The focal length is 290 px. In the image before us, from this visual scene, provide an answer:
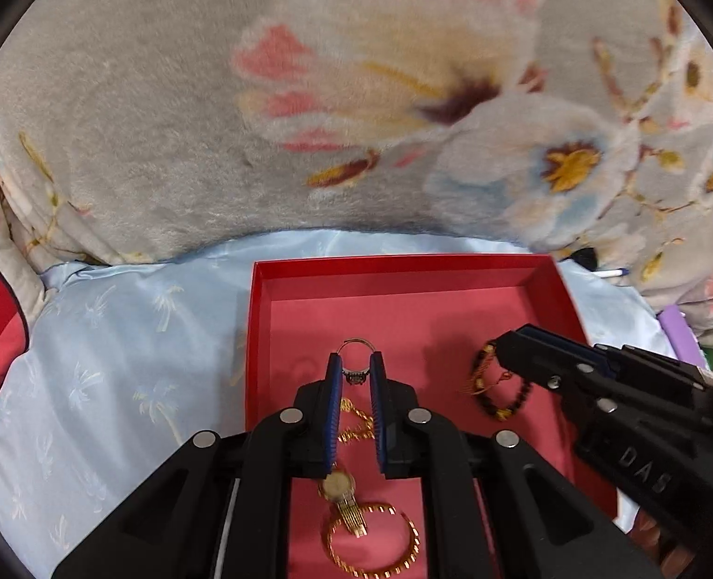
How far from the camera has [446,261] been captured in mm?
203

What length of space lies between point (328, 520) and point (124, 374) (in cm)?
18.9

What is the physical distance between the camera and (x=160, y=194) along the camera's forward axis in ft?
0.627

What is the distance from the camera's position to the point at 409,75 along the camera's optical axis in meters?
0.133

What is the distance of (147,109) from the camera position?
0.124m

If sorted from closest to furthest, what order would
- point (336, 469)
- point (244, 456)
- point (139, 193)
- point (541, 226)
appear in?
1. point (244, 456)
2. point (336, 469)
3. point (139, 193)
4. point (541, 226)

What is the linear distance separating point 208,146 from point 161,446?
21.8cm

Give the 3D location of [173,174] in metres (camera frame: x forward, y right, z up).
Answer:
(0.178, -0.143, 0.090)

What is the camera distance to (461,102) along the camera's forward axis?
0.148 m

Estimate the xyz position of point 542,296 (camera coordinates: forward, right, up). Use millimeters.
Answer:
(221, 169, -6)

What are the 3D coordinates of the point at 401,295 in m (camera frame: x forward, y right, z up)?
(0.232, 0.037, -0.005)

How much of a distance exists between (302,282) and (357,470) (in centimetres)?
13.6

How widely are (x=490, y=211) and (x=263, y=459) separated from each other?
261mm

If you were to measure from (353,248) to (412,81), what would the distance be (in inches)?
6.03

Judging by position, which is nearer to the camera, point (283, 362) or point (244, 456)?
point (244, 456)

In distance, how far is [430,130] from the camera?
0.558 ft

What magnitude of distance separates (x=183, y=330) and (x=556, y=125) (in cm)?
33.6

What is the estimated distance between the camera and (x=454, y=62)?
12.2 cm

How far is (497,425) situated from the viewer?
0.180 meters

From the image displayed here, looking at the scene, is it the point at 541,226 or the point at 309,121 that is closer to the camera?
the point at 309,121

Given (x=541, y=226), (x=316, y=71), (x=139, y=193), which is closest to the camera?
(x=316, y=71)

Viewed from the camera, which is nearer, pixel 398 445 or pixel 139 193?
pixel 398 445

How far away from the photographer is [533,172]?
194 millimetres
